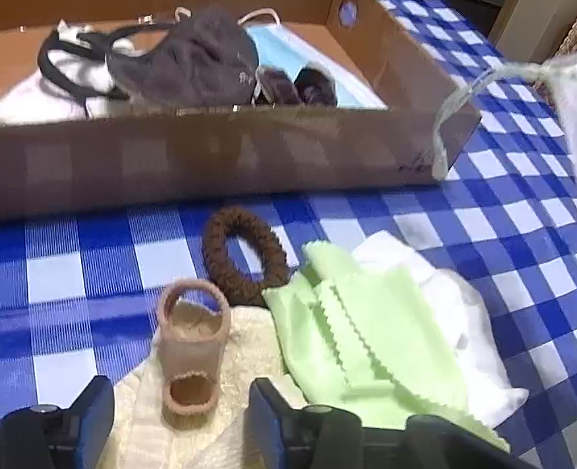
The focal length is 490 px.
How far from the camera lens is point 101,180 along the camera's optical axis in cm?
23.1

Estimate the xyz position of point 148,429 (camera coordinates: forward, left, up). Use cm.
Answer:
(17.7, 5.3, -7.7)

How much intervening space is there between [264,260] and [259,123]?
6.9 centimetres

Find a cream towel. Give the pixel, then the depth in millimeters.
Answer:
[198, 442], 174 millimeters

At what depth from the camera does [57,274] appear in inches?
8.71

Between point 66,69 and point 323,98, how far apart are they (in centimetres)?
16.8

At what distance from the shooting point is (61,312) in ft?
0.688

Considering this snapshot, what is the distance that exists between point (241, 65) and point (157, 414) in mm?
200

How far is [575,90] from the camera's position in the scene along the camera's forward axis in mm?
184

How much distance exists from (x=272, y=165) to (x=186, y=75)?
0.068 metres

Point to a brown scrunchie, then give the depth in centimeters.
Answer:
[244, 255], 25.7 centimeters

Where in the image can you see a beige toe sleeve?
(190, 349)

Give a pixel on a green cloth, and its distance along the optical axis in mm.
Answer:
(356,337), 196 mm

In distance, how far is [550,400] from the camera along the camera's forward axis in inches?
10.26

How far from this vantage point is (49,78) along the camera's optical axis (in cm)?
25.8

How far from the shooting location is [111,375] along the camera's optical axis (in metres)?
0.199

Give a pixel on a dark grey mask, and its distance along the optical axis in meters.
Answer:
(190, 60), 0.265 meters

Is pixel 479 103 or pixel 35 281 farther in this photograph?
pixel 479 103

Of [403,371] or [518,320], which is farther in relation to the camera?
[518,320]

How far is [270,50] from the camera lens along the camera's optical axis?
389 millimetres

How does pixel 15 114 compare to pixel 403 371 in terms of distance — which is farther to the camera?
pixel 15 114

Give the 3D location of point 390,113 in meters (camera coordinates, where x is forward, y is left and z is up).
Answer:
(0.265, -0.058, 0.067)

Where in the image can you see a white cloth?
[454,311]
